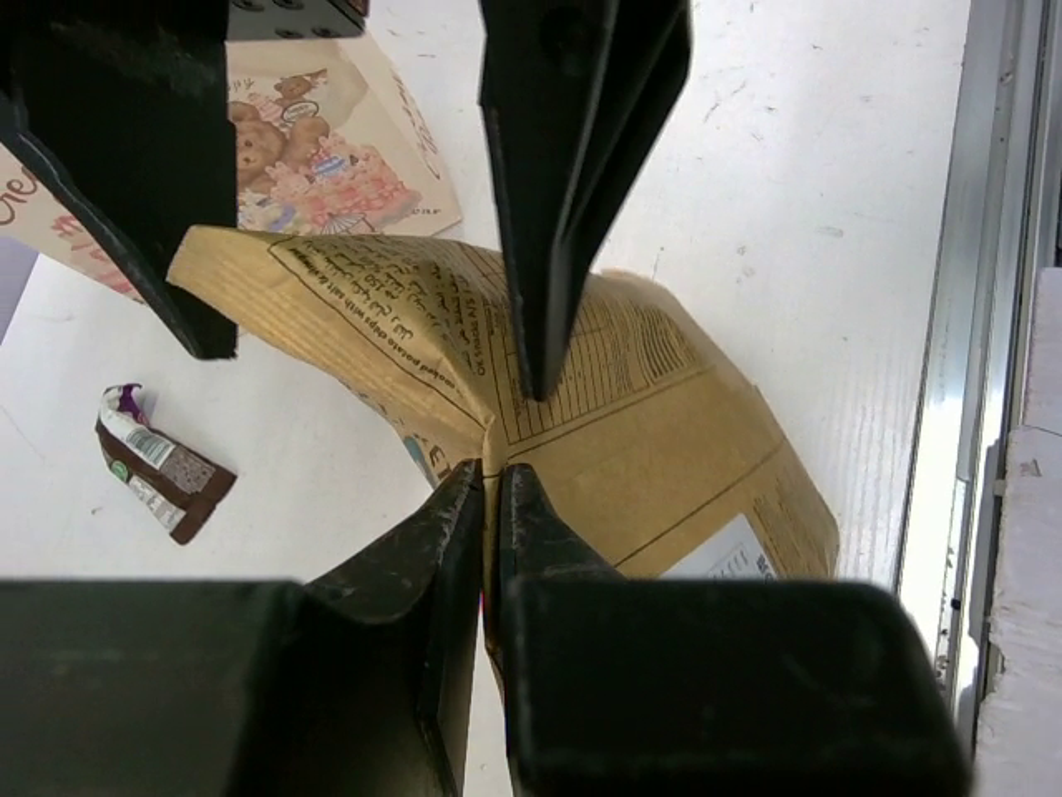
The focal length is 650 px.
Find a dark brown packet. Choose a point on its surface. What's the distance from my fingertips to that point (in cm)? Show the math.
Where the fingertips would meet: pixel (494, 478), depth ≈ 14.9 cm
Dark brown packet: pixel (189, 482), depth ≈ 45.0 cm
Forward = object depth - fingertip depth = 45.0 - 14.9 = 30.1 cm
Right of the fingertips ≈ -22.3 cm
Down from the fingertips ≈ 3.7 cm
Straight-line distance = √(forward² + right² + down²) = √(30.1² + (-22.3)² + 3.7²) = 37.6 cm
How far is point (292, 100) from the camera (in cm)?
32.2
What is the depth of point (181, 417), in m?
0.485
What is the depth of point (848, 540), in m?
0.342
